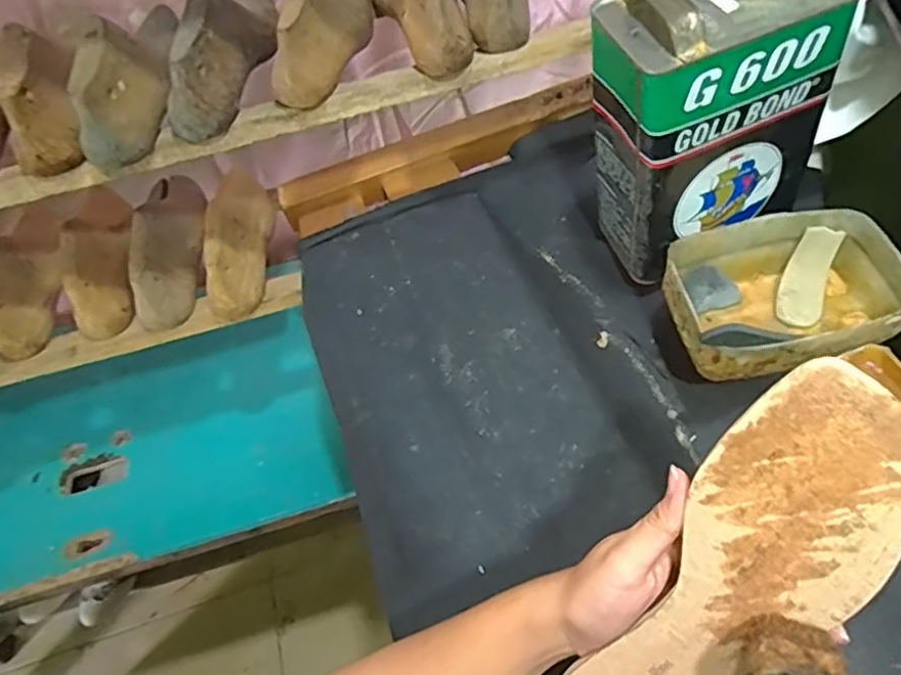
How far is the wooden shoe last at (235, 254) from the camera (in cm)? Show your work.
Edge pixels: (246, 169), (222, 320)
Actual size: about 17.2 cm
Size in pixels = sqrt((246 - 222)^2 + (320 - 169)^2) = 153 px
Focal length: about 640 px
Depth = focal length * actual size / size in pixels = 640 * 17.2 / 153 = 71.9 cm
